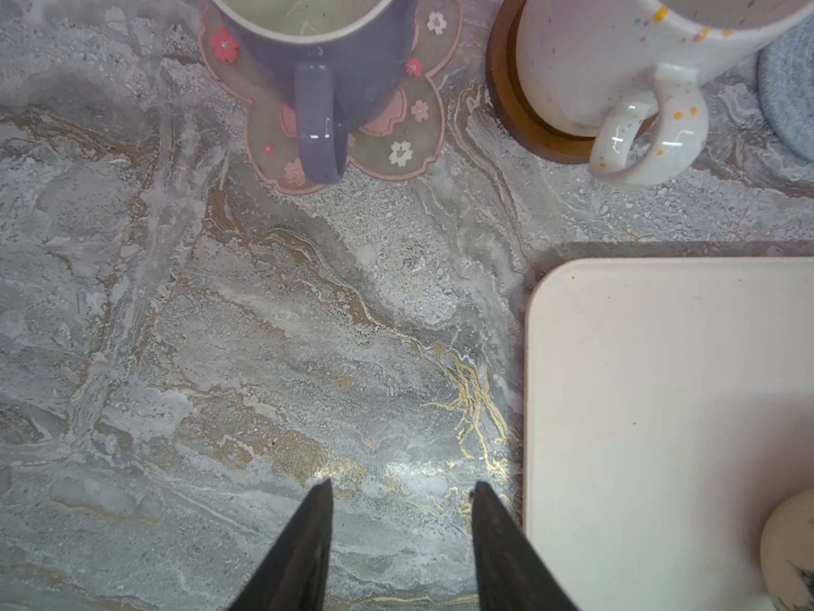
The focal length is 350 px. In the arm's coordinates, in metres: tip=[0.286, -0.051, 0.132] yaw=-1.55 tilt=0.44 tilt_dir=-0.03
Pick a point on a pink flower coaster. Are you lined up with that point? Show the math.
Pink flower coaster: pixel (415, 135)
Where the gripper would land: (394, 383)
Offset right in the picture ≈ 0.013 m
Offset up in the picture ≈ 0.143 m
Picture right, in the arm's axes = (cos(yaw), sin(yaw)) = (cos(-1.55), sin(-1.55)) = (0.021, -1.000)
Picture up, in the arm's axes = (-sin(yaw), cos(yaw)) = (1.000, 0.021)
Move = offset right × picture right + offset up × picture up = 0.013 × (0.021, -1.000) + 0.143 × (1.000, 0.021) = (0.143, -0.010) m
Goal = tip + move = (0.286, -0.051) + (0.143, -0.010) = (0.429, -0.061) m
Length of the move = √(0.143² + (-0.010)²) = 0.143 m
Lined up (within 0.02 m)? 0.143 ≥ 0.02, so no
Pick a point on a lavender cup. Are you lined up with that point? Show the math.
Lavender cup: pixel (318, 53)
Where the gripper would land: (394, 383)
Offset right in the picture ≈ -0.028 m
Offset up in the picture ≈ 0.136 m
Picture right, in the arm's axes = (cos(yaw), sin(yaw)) = (cos(-1.55), sin(-1.55)) = (0.021, -1.000)
Picture up, in the arm's axes = (-sin(yaw), cos(yaw)) = (1.000, 0.021)
Move = offset right × picture right + offset up × picture up = -0.028 × (0.021, -1.000) + 0.136 × (1.000, 0.021) = (0.135, 0.031) m
Goal = tip + move = (0.286, -0.051) + (0.135, 0.031) = (0.421, -0.020) m
Length of the move = √(0.135² + 0.031²) = 0.139 m
Lined up (within 0.02 m)? 0.139 ≥ 0.02, so no
